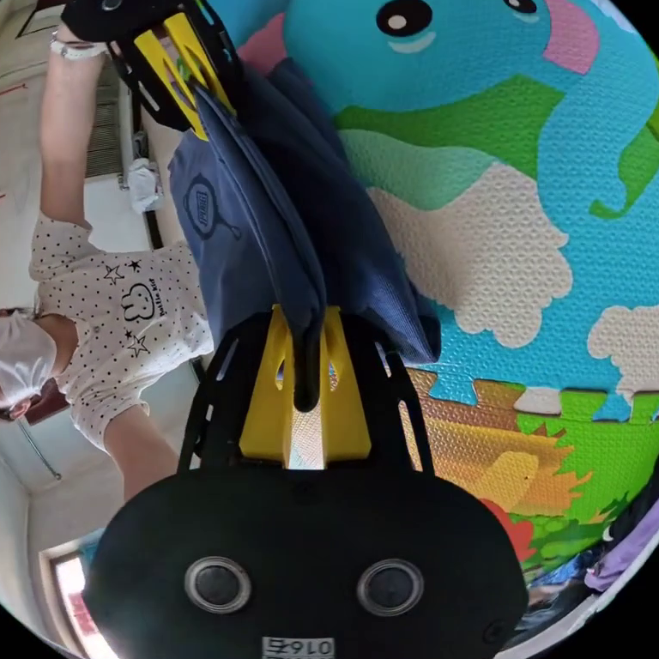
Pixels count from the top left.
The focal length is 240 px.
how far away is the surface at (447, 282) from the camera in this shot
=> 178 mm
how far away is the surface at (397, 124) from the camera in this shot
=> 140 mm
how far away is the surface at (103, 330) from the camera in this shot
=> 329 mm
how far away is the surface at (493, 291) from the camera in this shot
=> 163 mm
